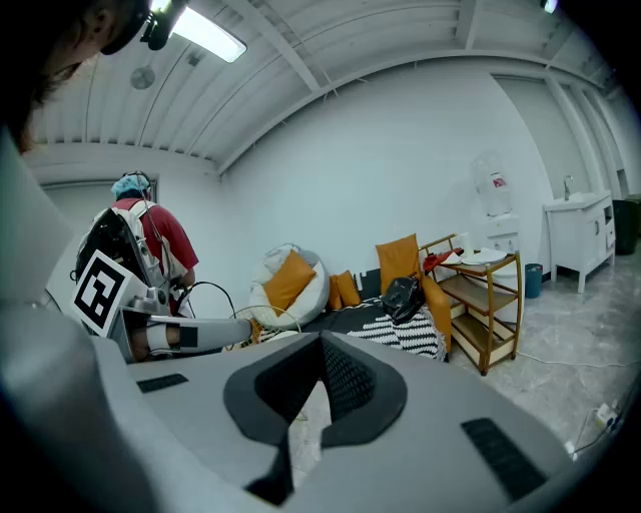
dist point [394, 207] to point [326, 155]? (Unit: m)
0.90 m
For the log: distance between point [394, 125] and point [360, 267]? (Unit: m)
1.46 m
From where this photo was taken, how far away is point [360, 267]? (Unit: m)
1.45 m
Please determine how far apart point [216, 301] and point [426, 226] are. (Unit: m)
2.37 m
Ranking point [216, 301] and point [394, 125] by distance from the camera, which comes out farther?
Point [216, 301]
